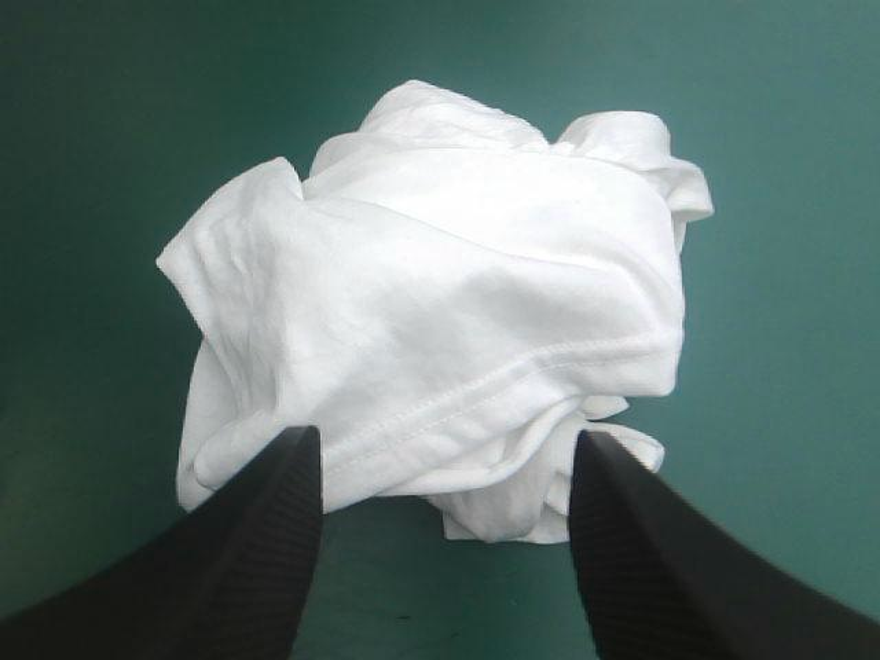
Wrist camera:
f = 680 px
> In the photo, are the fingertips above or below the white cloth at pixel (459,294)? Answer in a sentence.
In the photo, the fingertips are below the white cloth at pixel (459,294).
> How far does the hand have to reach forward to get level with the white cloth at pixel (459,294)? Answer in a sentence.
The forward offset of the white cloth at pixel (459,294) from the gripper's fingertips along the tool axis is 8.1 centimetres.
